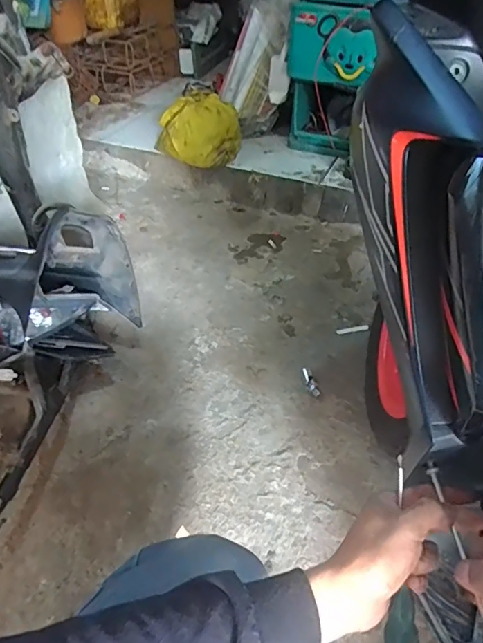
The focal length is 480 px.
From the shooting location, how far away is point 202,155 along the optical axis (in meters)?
1.526

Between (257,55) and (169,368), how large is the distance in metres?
1.064

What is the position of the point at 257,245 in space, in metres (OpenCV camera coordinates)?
(0.046, -0.227, 1.430)

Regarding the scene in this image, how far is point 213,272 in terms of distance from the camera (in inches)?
51.98

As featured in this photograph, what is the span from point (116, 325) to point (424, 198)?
88.2cm

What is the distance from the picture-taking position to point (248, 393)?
101.0cm

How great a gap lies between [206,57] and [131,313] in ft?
6.777

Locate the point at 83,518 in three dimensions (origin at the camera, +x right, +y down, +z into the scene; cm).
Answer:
(-26.9, 33.5, 82.0)

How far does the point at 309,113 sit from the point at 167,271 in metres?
0.744

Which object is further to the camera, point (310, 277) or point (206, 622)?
point (310, 277)

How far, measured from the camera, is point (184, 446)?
91.7 centimetres

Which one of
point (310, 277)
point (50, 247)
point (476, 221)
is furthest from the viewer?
point (310, 277)

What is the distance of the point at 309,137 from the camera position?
63.80 inches

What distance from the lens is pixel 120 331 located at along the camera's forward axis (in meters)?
1.129

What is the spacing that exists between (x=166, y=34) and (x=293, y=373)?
193.2cm

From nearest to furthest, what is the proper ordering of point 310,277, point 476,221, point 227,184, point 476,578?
1. point 476,221
2. point 476,578
3. point 310,277
4. point 227,184

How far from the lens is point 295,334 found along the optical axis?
3.733 feet

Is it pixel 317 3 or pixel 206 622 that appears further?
pixel 317 3

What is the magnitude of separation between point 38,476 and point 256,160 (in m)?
1.141

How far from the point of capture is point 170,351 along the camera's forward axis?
1.095 meters

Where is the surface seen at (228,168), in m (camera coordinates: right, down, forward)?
(-0.041, -0.493, 1.553)

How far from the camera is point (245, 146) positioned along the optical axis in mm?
1660
